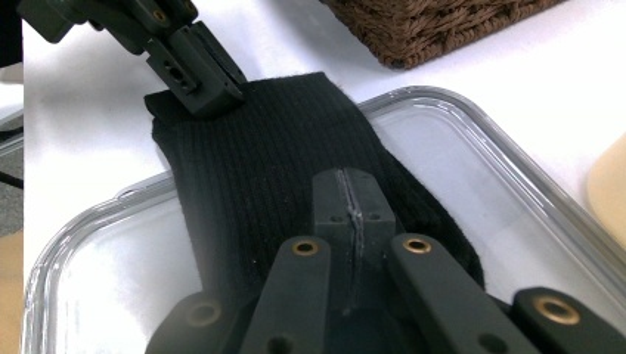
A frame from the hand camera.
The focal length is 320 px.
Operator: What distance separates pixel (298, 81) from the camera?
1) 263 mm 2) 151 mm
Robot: 2)
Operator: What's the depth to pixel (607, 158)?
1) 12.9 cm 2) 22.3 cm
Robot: 1)
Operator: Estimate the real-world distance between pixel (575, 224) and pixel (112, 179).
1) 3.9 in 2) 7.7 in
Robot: 2)
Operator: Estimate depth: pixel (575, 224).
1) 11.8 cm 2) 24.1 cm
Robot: 1)
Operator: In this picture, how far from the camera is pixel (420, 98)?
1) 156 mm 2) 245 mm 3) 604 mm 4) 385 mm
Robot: 1)
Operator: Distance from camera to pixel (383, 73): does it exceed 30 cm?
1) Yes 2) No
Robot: 2)
